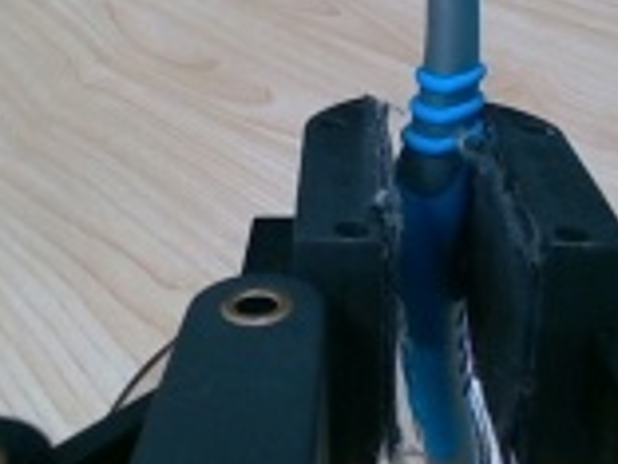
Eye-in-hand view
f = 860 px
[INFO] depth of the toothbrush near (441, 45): 90 mm.
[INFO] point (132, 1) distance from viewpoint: 457 mm.
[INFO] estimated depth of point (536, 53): 368 mm.
